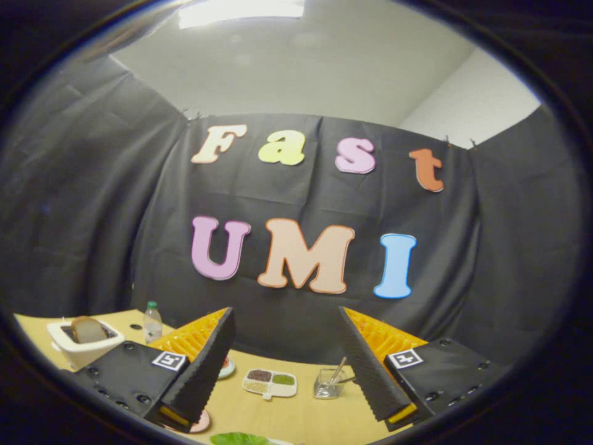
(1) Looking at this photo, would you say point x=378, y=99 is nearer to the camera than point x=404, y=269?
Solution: Nope
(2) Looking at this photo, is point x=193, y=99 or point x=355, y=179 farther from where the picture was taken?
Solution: point x=193, y=99
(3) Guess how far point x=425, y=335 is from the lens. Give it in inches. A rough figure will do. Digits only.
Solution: 20
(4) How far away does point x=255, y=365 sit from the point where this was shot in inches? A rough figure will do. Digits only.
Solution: 20
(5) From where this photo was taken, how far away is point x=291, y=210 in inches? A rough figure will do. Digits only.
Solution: 28
